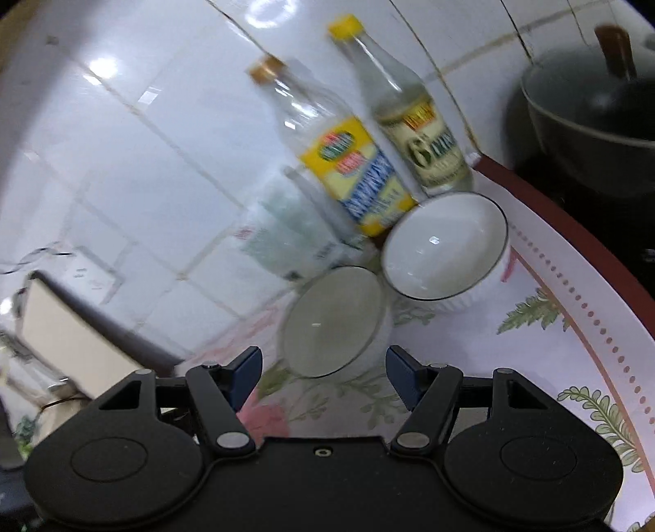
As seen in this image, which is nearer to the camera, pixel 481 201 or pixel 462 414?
pixel 462 414

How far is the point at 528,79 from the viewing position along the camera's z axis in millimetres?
211

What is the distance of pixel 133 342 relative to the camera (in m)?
0.51

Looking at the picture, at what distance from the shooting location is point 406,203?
1.091 ft

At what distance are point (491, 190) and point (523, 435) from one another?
33.5cm

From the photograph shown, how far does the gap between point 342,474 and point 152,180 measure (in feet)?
1.32

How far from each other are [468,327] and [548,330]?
7.3cm

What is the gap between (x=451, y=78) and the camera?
289 mm

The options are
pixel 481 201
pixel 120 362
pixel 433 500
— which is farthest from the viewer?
pixel 120 362

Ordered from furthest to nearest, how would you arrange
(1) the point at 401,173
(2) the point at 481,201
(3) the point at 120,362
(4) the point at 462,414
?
(3) the point at 120,362, (1) the point at 401,173, (2) the point at 481,201, (4) the point at 462,414

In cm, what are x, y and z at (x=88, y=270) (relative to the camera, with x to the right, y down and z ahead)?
(-39.0, -2.2, 39.7)

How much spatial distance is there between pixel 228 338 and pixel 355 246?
27.5 cm

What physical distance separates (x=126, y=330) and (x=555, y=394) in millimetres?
644

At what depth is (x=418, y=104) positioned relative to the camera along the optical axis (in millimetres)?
260

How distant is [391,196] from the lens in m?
0.33

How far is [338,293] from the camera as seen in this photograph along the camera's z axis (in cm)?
32.2

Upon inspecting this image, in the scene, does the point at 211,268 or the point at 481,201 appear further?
the point at 211,268

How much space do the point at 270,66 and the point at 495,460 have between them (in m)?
0.33

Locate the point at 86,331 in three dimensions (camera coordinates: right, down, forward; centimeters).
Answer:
(-44.7, 9.2, 44.4)

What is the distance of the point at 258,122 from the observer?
12.34 inches

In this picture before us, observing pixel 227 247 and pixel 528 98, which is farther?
pixel 227 247

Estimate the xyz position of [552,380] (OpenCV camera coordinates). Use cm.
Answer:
(16.8, 7.1, 16.6)

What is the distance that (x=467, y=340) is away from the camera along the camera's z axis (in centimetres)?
23.7
